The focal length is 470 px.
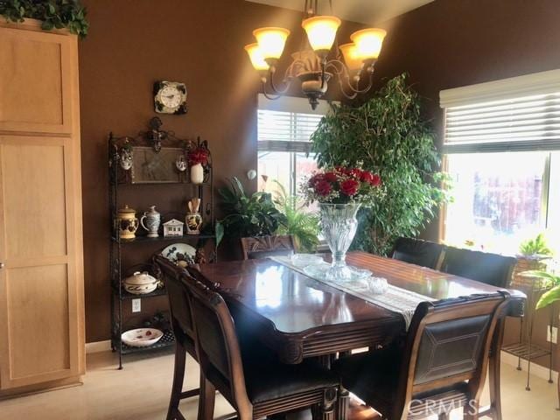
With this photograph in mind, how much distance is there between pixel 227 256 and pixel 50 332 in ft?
5.14

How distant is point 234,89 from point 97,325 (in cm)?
223

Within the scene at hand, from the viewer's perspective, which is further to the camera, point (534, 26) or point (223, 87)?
point (223, 87)

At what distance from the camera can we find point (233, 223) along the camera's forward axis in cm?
391

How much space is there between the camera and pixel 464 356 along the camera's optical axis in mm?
1905

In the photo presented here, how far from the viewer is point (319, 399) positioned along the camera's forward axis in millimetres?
2012

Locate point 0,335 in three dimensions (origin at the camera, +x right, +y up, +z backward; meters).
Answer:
(-1.69, -0.76, -2.85)

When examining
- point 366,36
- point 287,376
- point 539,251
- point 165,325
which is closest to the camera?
point 287,376

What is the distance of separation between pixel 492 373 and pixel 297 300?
3.38ft

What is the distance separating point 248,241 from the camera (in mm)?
3232

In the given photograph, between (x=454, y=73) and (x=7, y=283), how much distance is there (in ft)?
11.9

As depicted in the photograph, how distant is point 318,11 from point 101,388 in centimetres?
351

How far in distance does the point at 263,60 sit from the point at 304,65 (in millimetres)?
247

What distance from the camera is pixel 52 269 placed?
2971mm

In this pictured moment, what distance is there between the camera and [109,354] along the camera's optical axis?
3.63 m

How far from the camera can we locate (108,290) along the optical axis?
3.73 m

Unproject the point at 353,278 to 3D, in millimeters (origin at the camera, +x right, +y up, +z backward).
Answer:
(387, -364, -2498)

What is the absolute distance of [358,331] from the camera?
73.4 inches

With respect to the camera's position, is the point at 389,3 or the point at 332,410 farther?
the point at 389,3

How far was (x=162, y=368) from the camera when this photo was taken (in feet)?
11.1

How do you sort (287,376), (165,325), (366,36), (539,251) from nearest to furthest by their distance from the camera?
(287,376) < (366,36) < (539,251) < (165,325)

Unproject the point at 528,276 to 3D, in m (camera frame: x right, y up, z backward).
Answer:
(1.62, -0.43, -3.08)

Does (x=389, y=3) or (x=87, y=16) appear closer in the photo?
(x=87, y=16)
